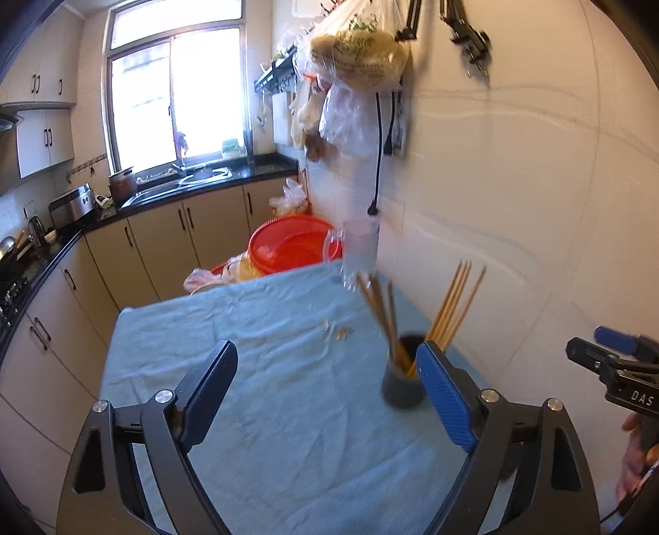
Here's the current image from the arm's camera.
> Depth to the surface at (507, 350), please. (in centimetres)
43.0
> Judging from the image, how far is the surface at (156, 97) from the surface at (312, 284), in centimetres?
197.1
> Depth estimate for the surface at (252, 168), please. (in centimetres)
150.5
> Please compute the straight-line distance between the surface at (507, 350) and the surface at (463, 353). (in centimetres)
14.5
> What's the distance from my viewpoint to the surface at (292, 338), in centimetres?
46.9
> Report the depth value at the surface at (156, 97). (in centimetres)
123.6
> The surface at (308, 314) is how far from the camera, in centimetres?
52.5
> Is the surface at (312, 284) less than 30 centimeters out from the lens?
No
